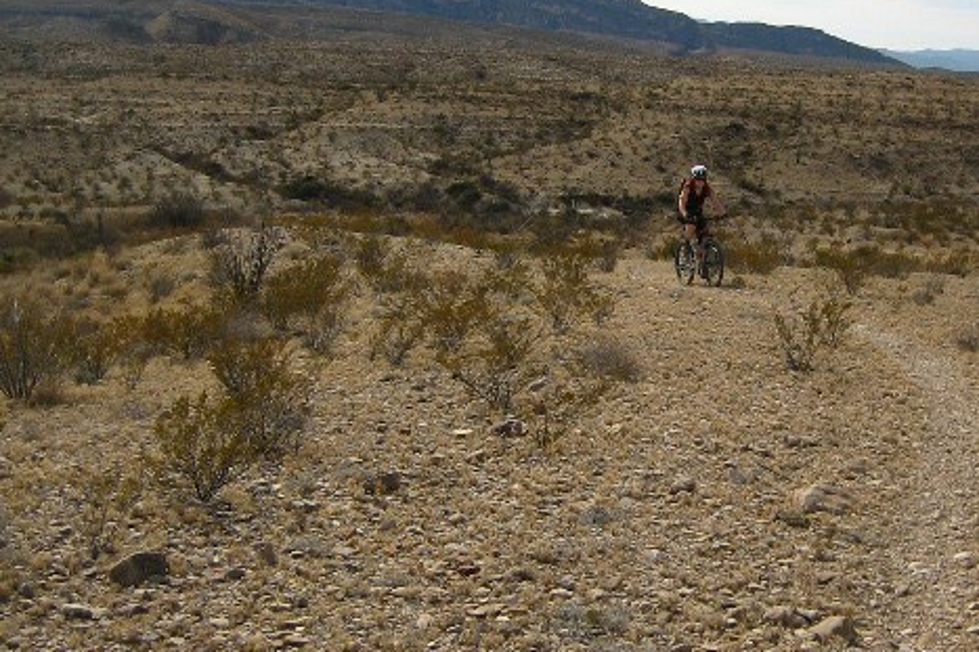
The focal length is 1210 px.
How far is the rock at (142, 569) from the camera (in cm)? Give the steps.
Opposite edges: (108, 575), (168, 562)
Real size ≈ 39.9 cm
Apparent size = √((168 - 108)² + (575 - 562)²) = 61 px
Distance from the camera = focal length × real size / apparent size = 1210 × 39.9 / 61 = 791.5 cm
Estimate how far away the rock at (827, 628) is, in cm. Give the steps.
Opposite edges: (802, 632), (858, 633)
Real size ≈ 35.4 cm
Apparent size = √((858 - 802)² + (633 - 632)²) = 56 px
Distance from the camera = focal length × real size / apparent size = 1210 × 35.4 / 56 = 764.9 cm
